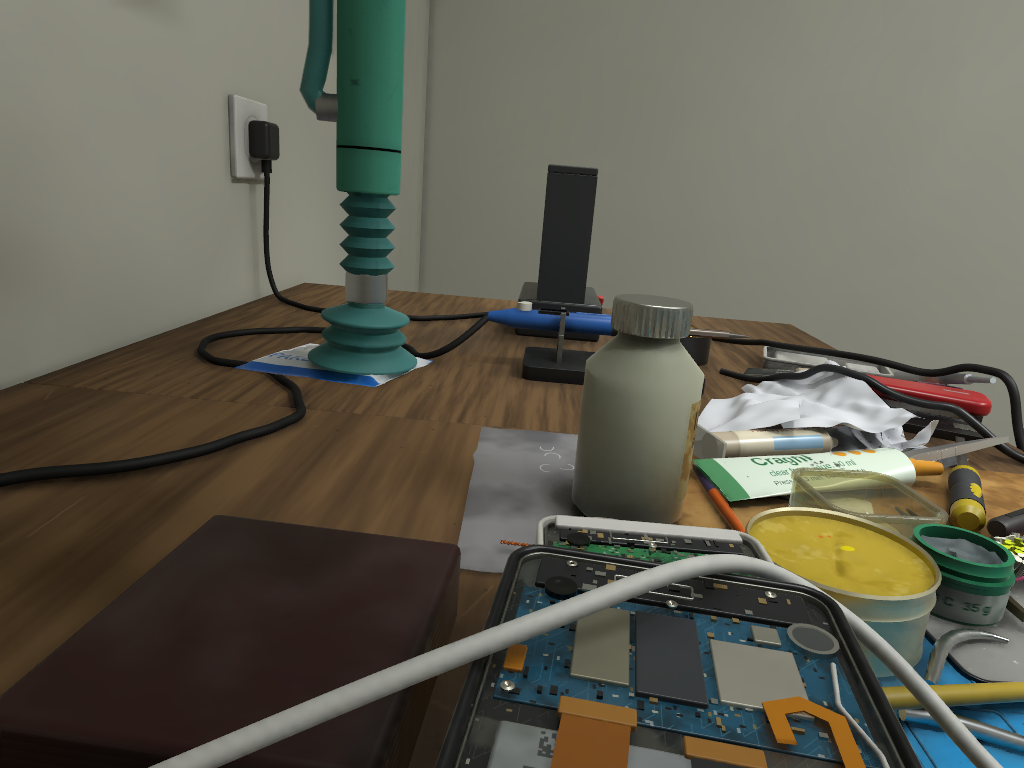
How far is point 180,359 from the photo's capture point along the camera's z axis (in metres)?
0.54

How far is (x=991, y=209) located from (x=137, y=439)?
79.66 inches

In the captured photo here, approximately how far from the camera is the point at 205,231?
0.69 m

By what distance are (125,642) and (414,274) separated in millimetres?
1668

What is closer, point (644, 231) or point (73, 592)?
point (73, 592)

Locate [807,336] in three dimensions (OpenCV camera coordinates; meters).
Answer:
(0.373, -0.060, 0.856)

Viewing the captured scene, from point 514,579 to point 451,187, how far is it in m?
1.73

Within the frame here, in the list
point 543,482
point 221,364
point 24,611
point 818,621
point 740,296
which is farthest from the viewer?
point 740,296

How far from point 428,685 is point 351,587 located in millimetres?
36

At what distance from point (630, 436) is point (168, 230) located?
0.51 m

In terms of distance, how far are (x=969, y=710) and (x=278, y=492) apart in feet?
0.93

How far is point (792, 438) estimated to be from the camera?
0.41 m

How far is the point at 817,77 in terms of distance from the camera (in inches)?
65.71

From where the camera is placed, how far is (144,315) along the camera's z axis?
594 millimetres

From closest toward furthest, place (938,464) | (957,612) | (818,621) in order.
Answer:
1. (818,621)
2. (957,612)
3. (938,464)

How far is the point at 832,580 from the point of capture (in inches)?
9.13

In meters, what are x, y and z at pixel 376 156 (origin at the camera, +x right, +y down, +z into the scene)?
(-0.037, -0.062, 0.184)

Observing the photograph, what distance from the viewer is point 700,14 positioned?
164.7cm

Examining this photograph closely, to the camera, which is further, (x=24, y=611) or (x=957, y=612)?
(x=957, y=612)

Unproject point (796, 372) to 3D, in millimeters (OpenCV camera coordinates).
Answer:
(239, -10, 569)

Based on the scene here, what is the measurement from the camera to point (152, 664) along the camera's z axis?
0.542 feet

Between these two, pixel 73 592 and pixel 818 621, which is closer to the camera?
pixel 818 621

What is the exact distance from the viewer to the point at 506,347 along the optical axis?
0.67 metres
